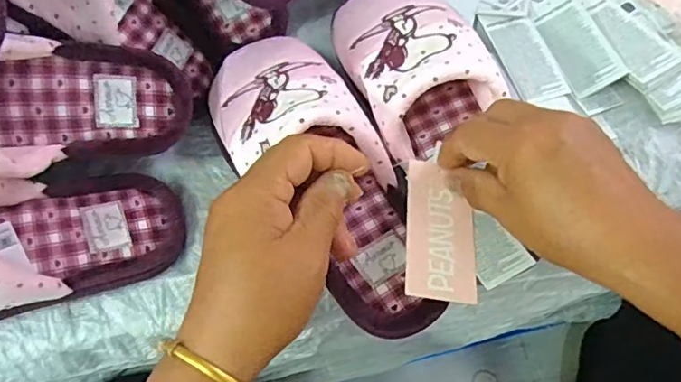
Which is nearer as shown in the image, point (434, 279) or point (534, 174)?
point (534, 174)

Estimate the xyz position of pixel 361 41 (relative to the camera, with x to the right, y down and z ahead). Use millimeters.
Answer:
(15, -109, 394)

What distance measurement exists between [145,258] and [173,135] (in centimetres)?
8.6

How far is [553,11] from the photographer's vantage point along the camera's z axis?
17.26 inches

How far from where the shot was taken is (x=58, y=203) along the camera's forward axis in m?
0.36

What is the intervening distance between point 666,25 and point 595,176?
0.844ft

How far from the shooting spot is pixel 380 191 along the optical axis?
0.37 metres

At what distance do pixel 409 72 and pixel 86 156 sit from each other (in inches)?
8.64

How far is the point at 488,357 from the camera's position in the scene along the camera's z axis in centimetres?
84.8

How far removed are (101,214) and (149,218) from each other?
0.100 ft

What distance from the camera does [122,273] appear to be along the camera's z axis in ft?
1.16

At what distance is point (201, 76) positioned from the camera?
42.4 centimetres

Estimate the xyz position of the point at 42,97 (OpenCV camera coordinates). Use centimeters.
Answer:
(-18.8, -5.9, 34.1)

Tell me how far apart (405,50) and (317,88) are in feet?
0.22

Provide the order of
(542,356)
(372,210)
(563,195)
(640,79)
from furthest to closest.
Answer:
1. (542,356)
2. (640,79)
3. (372,210)
4. (563,195)

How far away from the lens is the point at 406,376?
846 mm

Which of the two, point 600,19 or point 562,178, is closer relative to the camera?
point 562,178

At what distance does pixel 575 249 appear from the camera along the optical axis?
0.27 metres

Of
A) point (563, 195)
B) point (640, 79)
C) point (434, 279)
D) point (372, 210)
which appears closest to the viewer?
point (563, 195)

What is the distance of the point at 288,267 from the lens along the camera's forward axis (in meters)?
0.25

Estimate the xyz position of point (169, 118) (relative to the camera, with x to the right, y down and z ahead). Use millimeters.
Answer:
(-117, -49, 369)

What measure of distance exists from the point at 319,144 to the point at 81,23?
195mm

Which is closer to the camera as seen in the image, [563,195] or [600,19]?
[563,195]
